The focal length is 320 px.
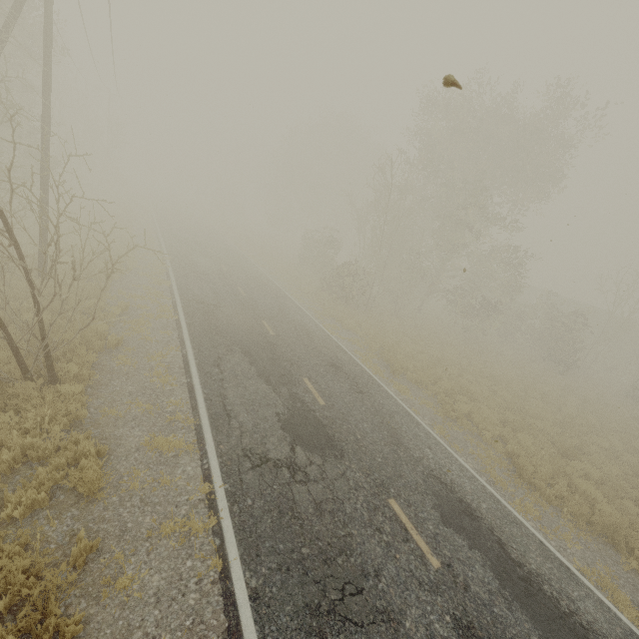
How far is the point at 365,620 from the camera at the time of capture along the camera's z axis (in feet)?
16.1

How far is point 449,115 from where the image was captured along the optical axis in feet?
70.5

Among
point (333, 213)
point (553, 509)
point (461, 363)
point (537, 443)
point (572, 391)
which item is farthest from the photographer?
point (333, 213)

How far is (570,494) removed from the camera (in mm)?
10250

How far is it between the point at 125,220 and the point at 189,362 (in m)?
23.8

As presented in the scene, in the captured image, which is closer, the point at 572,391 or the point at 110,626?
the point at 110,626

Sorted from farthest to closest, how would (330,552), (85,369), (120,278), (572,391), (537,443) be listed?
(572,391)
(120,278)
(537,443)
(85,369)
(330,552)

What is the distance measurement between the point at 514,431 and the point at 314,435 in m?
9.30

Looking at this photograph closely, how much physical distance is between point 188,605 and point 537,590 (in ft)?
21.5

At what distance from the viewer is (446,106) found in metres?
21.9

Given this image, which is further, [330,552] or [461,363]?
[461,363]

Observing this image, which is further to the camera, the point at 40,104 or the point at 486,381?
the point at 40,104

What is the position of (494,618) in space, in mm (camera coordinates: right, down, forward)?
(3023, 5159, 5512)

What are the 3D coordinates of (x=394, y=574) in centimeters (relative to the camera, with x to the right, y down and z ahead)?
(135, 455, 570)

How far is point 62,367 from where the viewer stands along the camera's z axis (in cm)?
813

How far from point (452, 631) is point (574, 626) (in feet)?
8.94

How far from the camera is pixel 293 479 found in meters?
7.03

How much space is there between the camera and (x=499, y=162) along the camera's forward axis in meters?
23.3

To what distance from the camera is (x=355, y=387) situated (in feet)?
39.1

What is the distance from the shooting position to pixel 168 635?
4277 millimetres

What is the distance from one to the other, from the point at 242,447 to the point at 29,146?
782cm

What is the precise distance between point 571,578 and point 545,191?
2415cm

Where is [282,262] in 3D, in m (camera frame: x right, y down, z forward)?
(-3.63, -5.57, 31.00)
